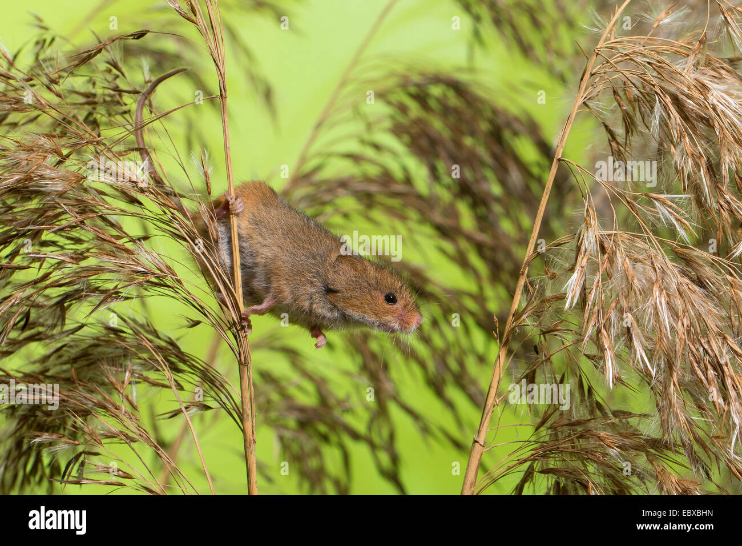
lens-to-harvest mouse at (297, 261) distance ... 20 cm.
